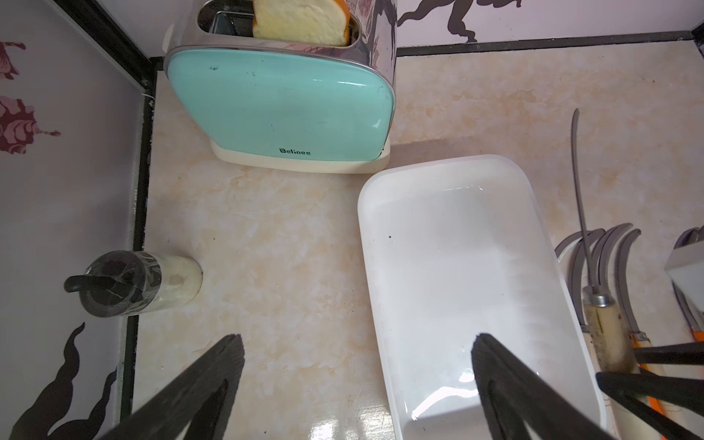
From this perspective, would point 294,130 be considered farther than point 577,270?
No

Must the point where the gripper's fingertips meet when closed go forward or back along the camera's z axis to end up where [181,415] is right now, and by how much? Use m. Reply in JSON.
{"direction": "back", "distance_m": 0.027}

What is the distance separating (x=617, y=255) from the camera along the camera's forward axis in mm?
405

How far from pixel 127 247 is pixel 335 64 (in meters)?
0.41

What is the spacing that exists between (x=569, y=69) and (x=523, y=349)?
51.0 cm

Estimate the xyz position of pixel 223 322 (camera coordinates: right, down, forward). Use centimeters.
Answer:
(-18.0, 14.4, 33.8)

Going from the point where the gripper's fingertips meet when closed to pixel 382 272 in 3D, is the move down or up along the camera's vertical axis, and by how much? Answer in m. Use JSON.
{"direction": "down", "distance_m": 0.036}

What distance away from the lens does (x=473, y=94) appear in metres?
0.46

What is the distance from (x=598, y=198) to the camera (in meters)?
0.43

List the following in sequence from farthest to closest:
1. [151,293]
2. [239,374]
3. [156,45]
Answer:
1. [156,45]
2. [151,293]
3. [239,374]

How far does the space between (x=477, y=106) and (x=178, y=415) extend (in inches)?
20.86

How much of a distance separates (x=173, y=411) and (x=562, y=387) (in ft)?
1.45

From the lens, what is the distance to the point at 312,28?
23.5cm

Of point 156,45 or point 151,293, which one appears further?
point 156,45

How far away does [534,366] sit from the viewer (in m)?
0.35

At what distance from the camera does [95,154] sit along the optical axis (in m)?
0.35

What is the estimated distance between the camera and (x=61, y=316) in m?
0.29

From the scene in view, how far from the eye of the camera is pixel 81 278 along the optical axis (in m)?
0.22

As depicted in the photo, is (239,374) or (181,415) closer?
(181,415)

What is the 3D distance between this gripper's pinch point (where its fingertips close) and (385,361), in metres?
0.21

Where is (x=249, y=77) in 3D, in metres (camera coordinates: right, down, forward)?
(-0.096, -0.114, 0.227)

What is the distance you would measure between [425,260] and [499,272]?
0.383 feet

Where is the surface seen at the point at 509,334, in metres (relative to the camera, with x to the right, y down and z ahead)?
(0.226, 0.171, 0.360)

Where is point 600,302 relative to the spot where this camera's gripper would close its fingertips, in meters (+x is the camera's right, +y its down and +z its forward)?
(0.193, 0.018, 0.098)

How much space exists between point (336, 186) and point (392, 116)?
14.5 centimetres

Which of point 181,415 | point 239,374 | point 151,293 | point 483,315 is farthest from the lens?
point 483,315

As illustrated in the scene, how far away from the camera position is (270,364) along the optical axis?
330 mm
